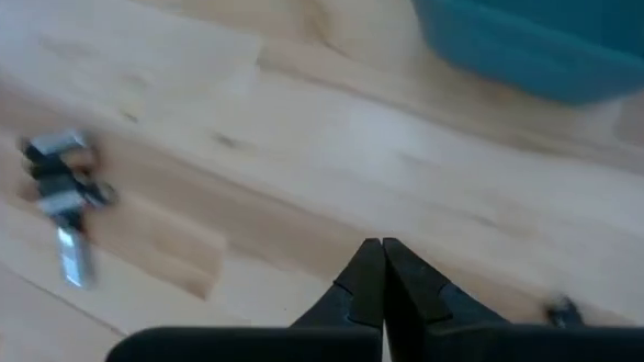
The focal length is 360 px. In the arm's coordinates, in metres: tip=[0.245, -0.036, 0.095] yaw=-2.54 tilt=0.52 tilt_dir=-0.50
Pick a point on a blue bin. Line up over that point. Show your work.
Blue bin: at (584, 48)
Going straight down, the gripper lands at: (406, 245)
Gap right in the picture ≈ 0.068 m
Gap up in the picture ≈ 0.070 m
Picture right, in the arm's axes = (cos(yaw), sin(yaw)) = (cos(-2.54), sin(-2.54)) = (-0.824, -0.566)
Picture up, in the arm's axes = (-sin(yaw), cos(yaw)) = (0.566, -0.824)
Move = gap right * picture right + gap up * picture up = 0.068 * (-0.824, -0.566) + 0.070 * (0.566, -0.824) = (-0.016, -0.096) m
New position = tip + move = (0.245, -0.036) + (-0.016, -0.096) = (0.229, -0.132) m
Length of the move = sqrt((-0.016)^2 + (-0.096)^2) = 0.097 m
Lined up already (within 0.02 m)? 0.097 >= 0.02, so no
